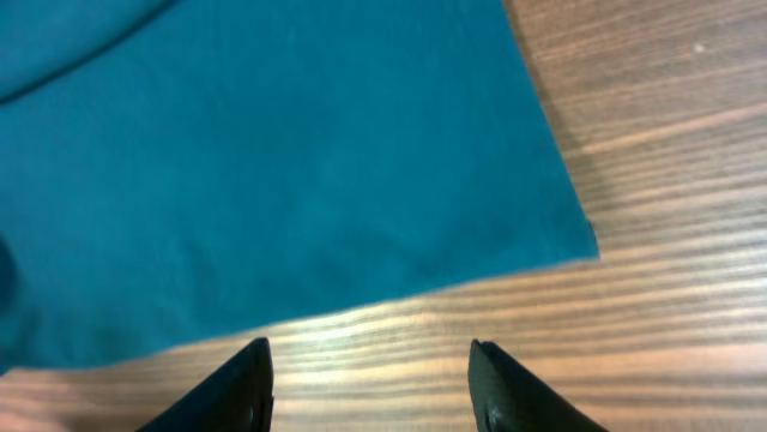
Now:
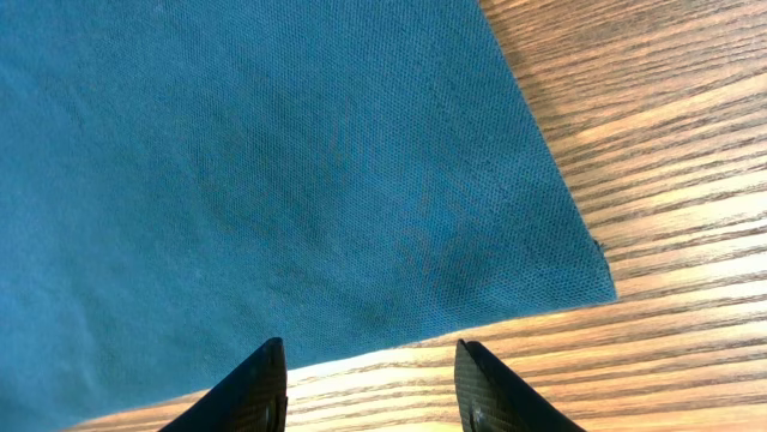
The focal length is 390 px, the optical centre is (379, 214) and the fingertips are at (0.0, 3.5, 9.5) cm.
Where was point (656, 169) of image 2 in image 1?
[632, 175]
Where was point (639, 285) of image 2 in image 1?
[618, 256]
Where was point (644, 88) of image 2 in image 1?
[626, 120]
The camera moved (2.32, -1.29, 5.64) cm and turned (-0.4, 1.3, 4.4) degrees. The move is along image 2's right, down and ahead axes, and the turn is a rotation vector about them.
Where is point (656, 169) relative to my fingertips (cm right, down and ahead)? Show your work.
Same point in image 1: (632, 175)
Lens distortion: small
Corrected for the turn = (632, 175) rotated by (0.4, -1.3, -4.4) degrees = (616, 154)
Shift in x = 616 - 656 = -40 px
Pixels from centre = 616 - 379 = 237 px
Depth = (focal length × move right - pixels from centre × move ahead) / shift = (390 × 2.32 - 237 × 5.64) / (-40) = (904.8 - 1336.68) / (-40) = -431.88 / (-40) = 10.8 cm
Right of the camera = (x - centre x) × depth / focal length = (656 - 379) × 10.8 / 390 = 7.7 cm
Down from the camera = (y - centre y) × depth / focal length = (169 - 214) × 10.8 / 390 = -1.2 cm
From the fingertips = (right, down, depth) - fingertips = (7.7, -1.2, 10.8) - (0.0, 3.5, 9.5) = (7.7, -4.7, 1.3) cm
Between the fingers? no
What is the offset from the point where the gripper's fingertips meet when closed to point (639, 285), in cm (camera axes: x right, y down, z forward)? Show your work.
Same point in image 1: (618, 256)
Lens distortion: small
Corrected for the turn = (618, 256) rotated by (0.4, -1.3, -4.4) degrees = (608, 235)
Shift in y = 235 - 285 = -50 px
Pixels from centre = 235 - 214 = 21 px
Depth = (focal length × move down - pixels from centre × move ahead) / shift = (390 × (-1.29) - 21 × 5.64) / (-50) = (-503.1 - 118.44) / (-50) = -621.54 / (-50) = 12.4 cm
Right of the camera = (x - centre x) × depth / focal length = (639 - 379) × 12.4 / 390 = 8.3 cm
Down from the camera = (y - centre y) × depth / focal length = (285 - 214) × 12.4 / 390 = 2.3 cm
From the fingertips = (right, down, depth) - fingertips = (8.3, 2.3, 12.4) - (0.0, 3.5, 9.5) = (8.3, -1.2, 2.9) cm
Between the fingers? no
